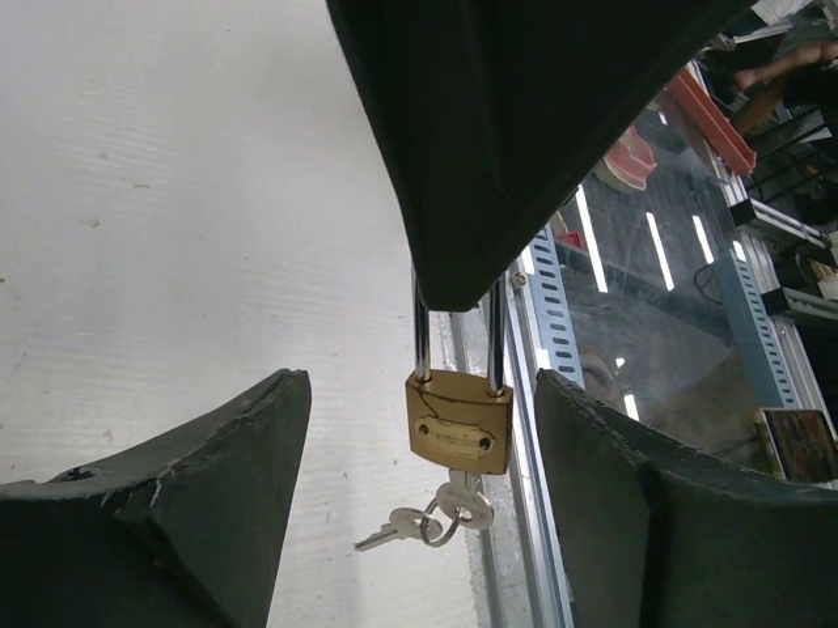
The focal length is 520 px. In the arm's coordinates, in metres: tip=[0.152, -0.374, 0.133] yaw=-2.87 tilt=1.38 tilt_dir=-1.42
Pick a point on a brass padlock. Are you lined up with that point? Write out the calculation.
Brass padlock: at (458, 411)
Spot straight below the gripper: (419, 381)
Error right in the picture ~ 0.005 m
Error up in the picture ~ -0.012 m
Picture right, in the arm's axes = (cos(yaw), sin(yaw)) = (cos(-2.87), sin(-2.87)) = (-0.963, -0.268)
Picture up, in the arm's axes = (-sin(yaw), cos(yaw)) = (0.268, -0.963)
Move = error right * picture right + error up * picture up = 0.005 * (-0.963, -0.268) + (-0.012) * (0.268, -0.963) = (-0.008, 0.010) m
Goal = tip + move = (0.152, -0.374) + (-0.008, 0.010) = (0.144, -0.364) m
Distance to move = sqrt((-0.008)**2 + 0.010**2) = 0.013 m
Lined up (within 0.02 m)? 0.013 < 0.02, so yes
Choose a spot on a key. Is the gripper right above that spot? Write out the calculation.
Key: at (406, 520)
Spot straight below the gripper: (419, 381)
Error right in the picture ~ 0.020 m, after correcting for the viewing angle (in raw pixels, the point is left of the landing spot)
Error up in the picture ~ -0.034 m
Picture right, in the arm's axes = (cos(yaw), sin(yaw)) = (cos(-2.87), sin(-2.87)) = (-0.963, -0.268)
Picture up, in the arm's axes = (-sin(yaw), cos(yaw)) = (0.268, -0.963)
Move = error right * picture right + error up * picture up = 0.020 * (-0.963, -0.268) + (-0.034) * (0.268, -0.963) = (-0.028, 0.027) m
Goal = tip + move = (0.152, -0.374) + (-0.028, 0.027) = (0.124, -0.347) m
Distance to move = sqrt((-0.028)**2 + 0.027**2) = 0.039 m
Lined up (within 0.02 m)? 0.039 >= 0.02, so no
